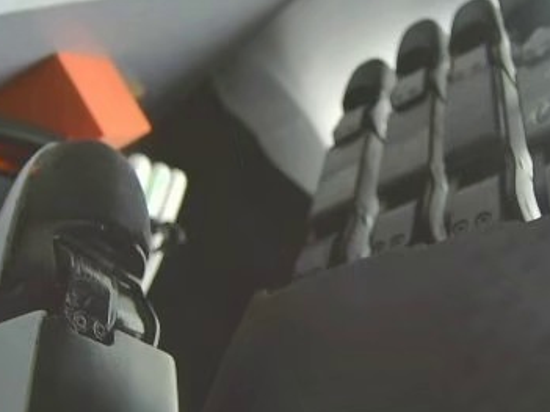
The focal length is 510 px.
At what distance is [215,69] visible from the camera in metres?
0.573

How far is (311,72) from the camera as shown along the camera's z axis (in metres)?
0.477

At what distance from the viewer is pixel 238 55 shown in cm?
53.9

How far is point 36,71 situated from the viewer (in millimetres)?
338

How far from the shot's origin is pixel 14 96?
0.350 meters

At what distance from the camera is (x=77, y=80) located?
34.0 cm

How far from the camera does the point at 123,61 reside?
398 mm

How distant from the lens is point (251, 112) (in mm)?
584

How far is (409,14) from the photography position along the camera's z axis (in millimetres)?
400
